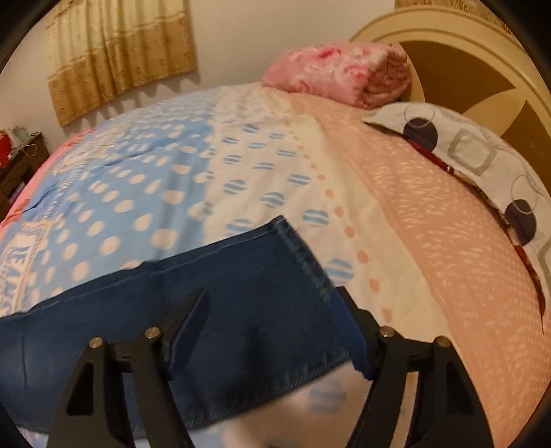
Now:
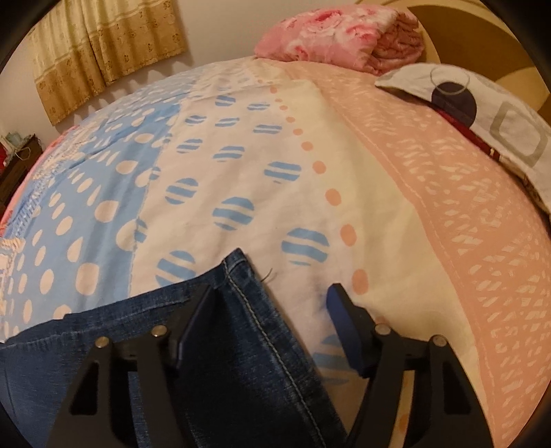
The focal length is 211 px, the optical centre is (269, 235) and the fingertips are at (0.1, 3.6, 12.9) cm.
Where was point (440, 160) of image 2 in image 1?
[401, 175]
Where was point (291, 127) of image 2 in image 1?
[302, 153]
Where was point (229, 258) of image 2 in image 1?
[274, 220]
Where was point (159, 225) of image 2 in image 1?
[222, 205]
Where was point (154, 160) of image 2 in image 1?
[206, 166]
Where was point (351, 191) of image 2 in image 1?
[341, 191]
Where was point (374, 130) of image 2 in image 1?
[356, 156]
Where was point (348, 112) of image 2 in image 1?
[340, 143]
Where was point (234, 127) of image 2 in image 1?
[262, 149]
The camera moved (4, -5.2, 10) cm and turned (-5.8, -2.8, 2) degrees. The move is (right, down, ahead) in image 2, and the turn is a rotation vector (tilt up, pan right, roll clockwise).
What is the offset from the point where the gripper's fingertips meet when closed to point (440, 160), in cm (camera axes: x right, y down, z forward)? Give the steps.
In image 1: (401, 175)
Lens distortion: too large to triangulate
Depth by eye ≈ 15.6 cm
Right of the camera ≈ 18.1 cm
Down from the camera ≈ -8.0 cm
Offset = (right, down, depth) - fingertips = (18.1, -8.0, 15.6) - (0.1, 3.6, 12.9) = (18.0, -11.6, 2.7) cm
Would the fingertips close on that exact spot? no
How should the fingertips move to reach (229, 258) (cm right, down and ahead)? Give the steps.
In image 1: (274, 220)
Lens distortion: small
Without the rotation = (274, 220) rotated by (5.8, 2.8, -2) degrees = (284, 198)
Parallax in y = 198 - 258 = -60 px
Pixels from centre = 198 - 235 = -37 px
Depth = (focal length · move down - pixels from centre · move ahead) / parallax = (211 · (-5.2) - (-37) · 10) / (-60) = (-1097.2 - (-370)) / (-60) = -727.2 / (-60) = 12.1 cm
Right of the camera = (x - centre x) · depth / focal length = (229 - 269) · 12.1 / 211 = -2.3 cm
Down from the camera = (y - centre y) · depth / focal length = (258 - 235) · 12.1 / 211 = 1.3 cm
Offset = (right, down, depth) - fingertips = (-2.3, 1.3, 12.1) - (0.1, 3.6, 12.9) = (-2.4, -2.3, -0.8) cm
Would the fingertips close on that exact spot? no
